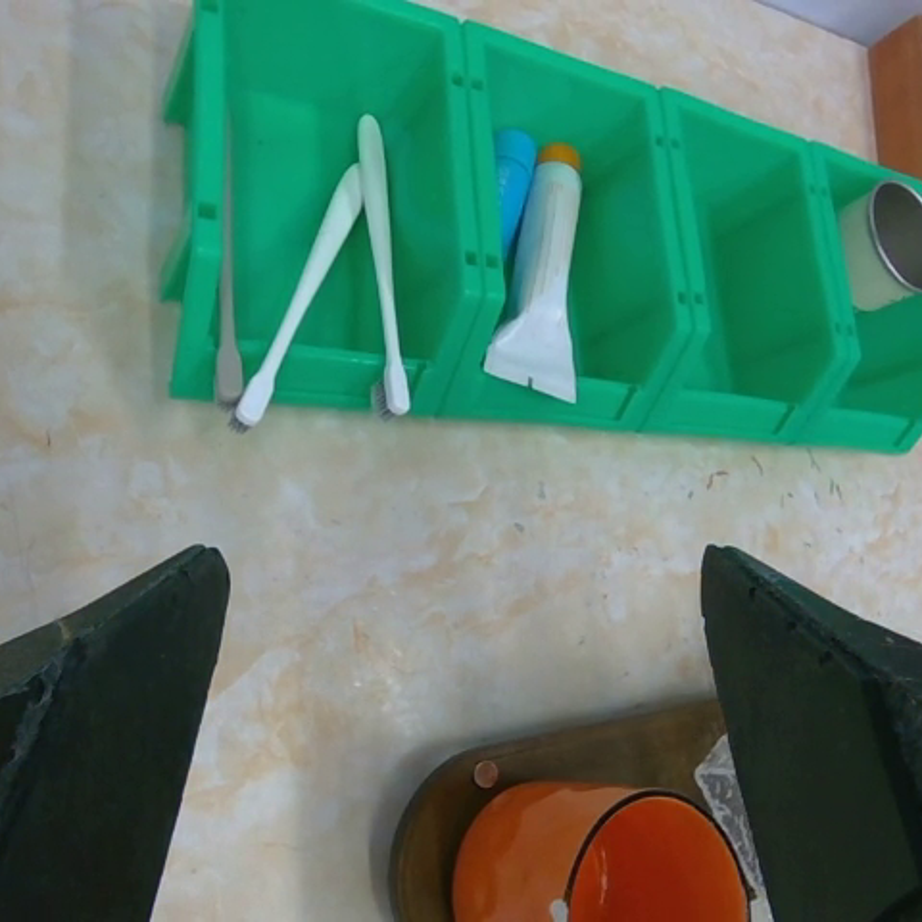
Subtracting the camera distance of the orange plastic mug from that of the orange cap at (556, 154), is the result positive or negative?
A: negative
B: positive
B
To crop the orange plastic mug out of the photo while keeping the orange cap at (556, 154), which edge should you trim from: top or bottom?
A: bottom
B: top
A
